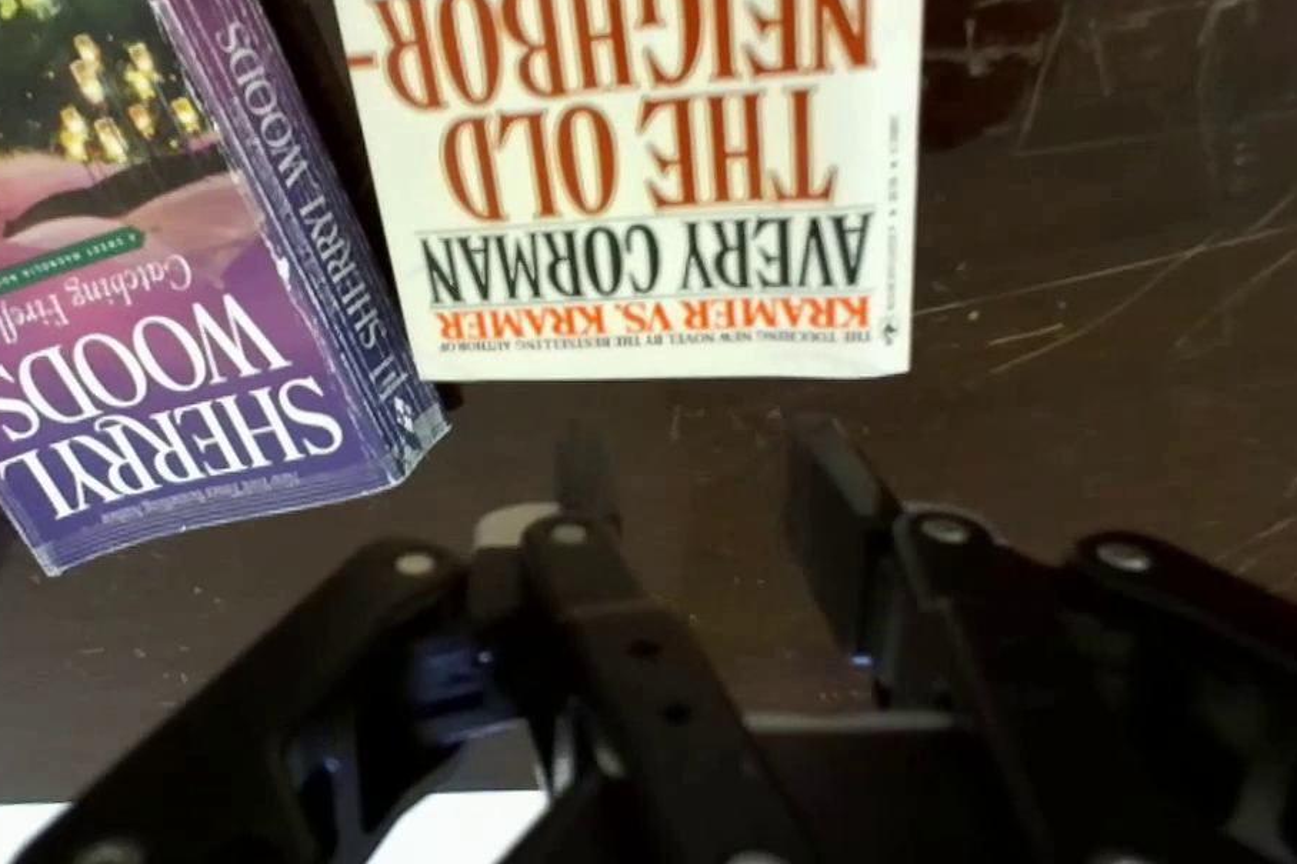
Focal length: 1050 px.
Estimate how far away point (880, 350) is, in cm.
21.4
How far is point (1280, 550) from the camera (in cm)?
23.3
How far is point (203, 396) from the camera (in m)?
0.247
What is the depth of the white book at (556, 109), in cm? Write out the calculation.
True size ≈ 10.9 cm
Edges: (356, 109), (917, 109)
Size in pixels = 917 - 356 = 561 px
Distance from the camera = focal length × true size / size in pixels = 1050 × 10.9 / 561 = 20.4 cm
